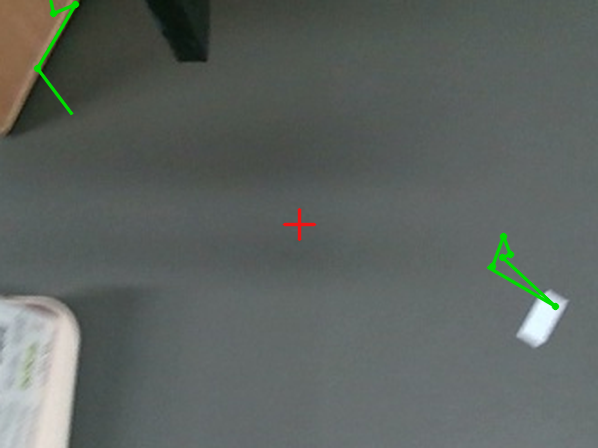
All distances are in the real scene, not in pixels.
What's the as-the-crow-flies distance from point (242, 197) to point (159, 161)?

around 75 mm

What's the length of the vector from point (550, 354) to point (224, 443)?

around 245 mm

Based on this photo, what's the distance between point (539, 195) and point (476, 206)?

around 49 mm

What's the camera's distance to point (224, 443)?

around 504 mm

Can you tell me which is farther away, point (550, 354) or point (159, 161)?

point (159, 161)

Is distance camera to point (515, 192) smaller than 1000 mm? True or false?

true

